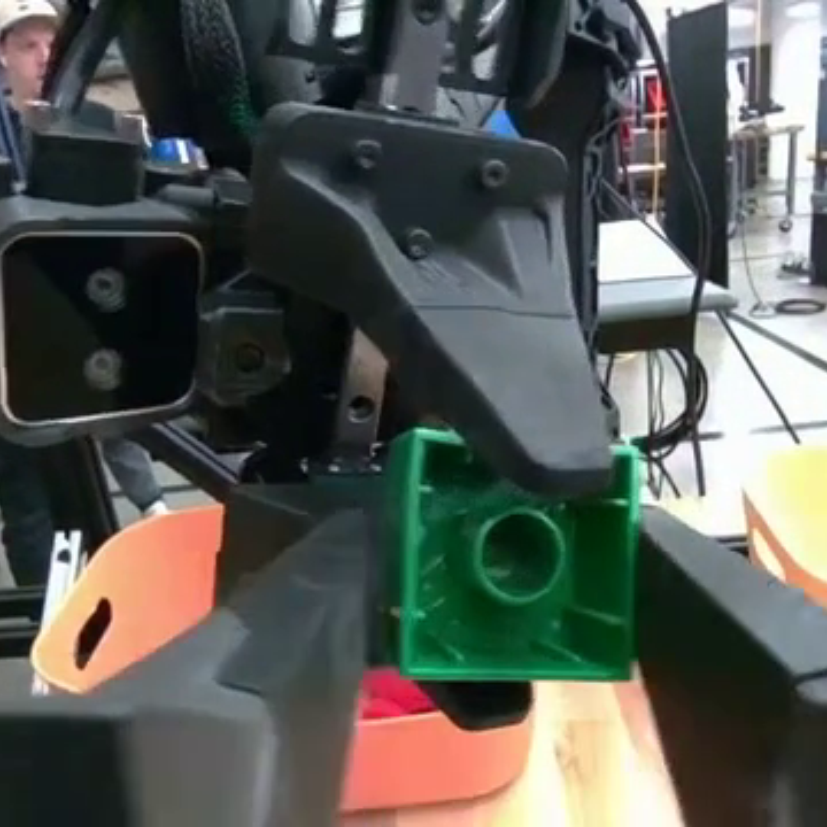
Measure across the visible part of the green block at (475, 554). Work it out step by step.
Actual span: about 3.2 cm
Endpoints: (389, 554), (635, 554)
Apparent span = 635 - 389 = 246 px
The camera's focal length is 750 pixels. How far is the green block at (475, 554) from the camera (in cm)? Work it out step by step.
Distance = focal length * actual span / apparent span = 750 * 3.2 / 246 = 9.8 cm
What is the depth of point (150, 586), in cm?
51.8
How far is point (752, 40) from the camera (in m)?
4.890
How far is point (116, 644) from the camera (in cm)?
46.6
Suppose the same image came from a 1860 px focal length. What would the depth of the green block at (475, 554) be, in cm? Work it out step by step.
Distance = focal length * actual span / apparent span = 1860 * 3.2 / 246 = 24.2 cm
